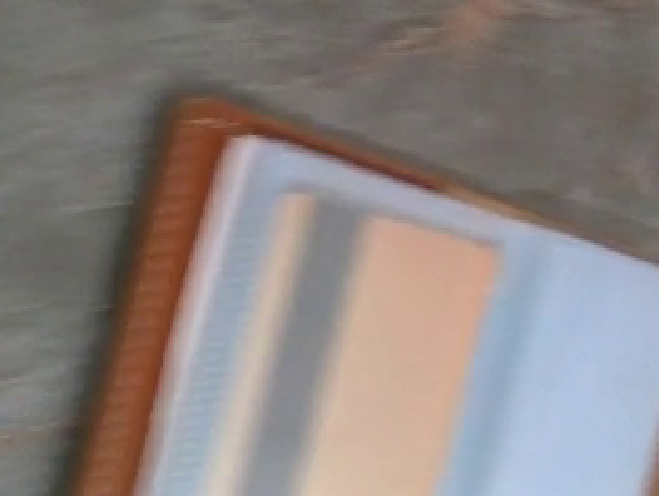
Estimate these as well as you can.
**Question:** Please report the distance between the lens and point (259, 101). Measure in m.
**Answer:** 0.162 m

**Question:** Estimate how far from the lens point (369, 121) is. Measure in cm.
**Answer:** 17.8 cm

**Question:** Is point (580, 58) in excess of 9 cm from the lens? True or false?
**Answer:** True

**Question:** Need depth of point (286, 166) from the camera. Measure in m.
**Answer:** 0.158 m

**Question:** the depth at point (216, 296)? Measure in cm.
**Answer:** 15.2 cm

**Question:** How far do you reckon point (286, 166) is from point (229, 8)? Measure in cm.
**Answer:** 2.7 cm

